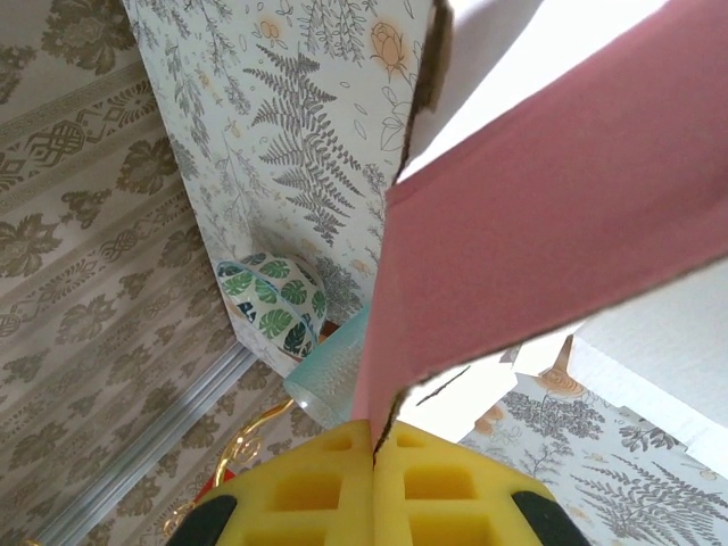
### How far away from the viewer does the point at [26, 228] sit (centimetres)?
Around 38 cm.

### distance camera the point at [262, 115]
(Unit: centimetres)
Close to 31 cm.

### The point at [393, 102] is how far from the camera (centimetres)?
The depth is 23 cm.

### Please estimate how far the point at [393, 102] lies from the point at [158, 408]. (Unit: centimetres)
Just about 72 cm.

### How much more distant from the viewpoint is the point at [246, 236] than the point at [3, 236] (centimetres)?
10 cm farther.

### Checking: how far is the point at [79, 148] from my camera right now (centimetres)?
Roughly 37 cm.

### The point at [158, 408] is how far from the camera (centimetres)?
The point at [158, 408] sits about 76 cm away.

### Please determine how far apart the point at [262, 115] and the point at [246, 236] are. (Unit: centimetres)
Just about 18 cm.

